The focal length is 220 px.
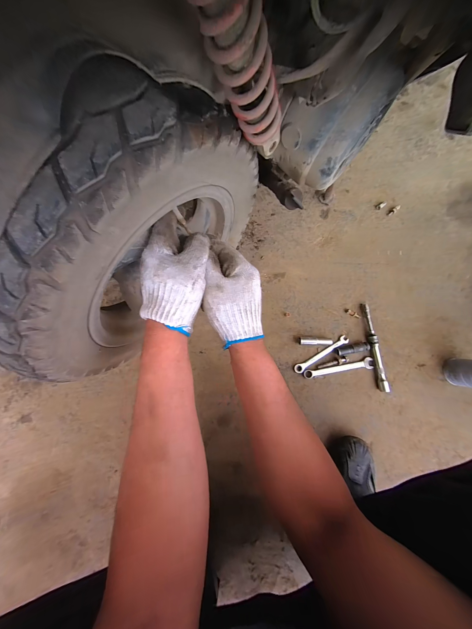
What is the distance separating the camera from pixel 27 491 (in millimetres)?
496

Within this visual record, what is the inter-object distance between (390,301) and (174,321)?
582 millimetres

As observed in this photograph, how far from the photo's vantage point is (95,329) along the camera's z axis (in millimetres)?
263

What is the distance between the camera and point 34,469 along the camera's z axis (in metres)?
0.502

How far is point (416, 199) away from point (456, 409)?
1.890 ft

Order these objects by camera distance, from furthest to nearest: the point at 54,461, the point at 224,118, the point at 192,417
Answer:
the point at 54,461 → the point at 192,417 → the point at 224,118

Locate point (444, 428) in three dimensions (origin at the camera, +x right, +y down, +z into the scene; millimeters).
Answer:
(512, 280, 548)

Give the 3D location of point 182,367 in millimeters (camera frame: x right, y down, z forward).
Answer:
(-60, 60, 252)

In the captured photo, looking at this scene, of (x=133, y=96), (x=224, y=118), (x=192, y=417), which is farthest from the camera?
(x=192, y=417)

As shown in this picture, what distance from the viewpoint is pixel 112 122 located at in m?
0.144

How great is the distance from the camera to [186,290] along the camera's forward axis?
0.240 metres

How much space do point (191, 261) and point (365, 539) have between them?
339 millimetres

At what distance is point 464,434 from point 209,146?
0.806m

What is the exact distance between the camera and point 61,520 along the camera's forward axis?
1.621 ft

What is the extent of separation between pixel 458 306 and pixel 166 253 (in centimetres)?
75.9

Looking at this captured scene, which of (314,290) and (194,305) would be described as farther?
(314,290)

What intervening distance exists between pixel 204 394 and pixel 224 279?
0.362 metres

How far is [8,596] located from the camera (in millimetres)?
460

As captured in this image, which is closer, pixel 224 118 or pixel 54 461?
pixel 224 118

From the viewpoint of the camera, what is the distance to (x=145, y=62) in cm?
14.4

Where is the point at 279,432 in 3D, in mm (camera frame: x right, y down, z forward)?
(51, 139, 262)

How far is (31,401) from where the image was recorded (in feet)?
1.719

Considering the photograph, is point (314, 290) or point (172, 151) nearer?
point (172, 151)
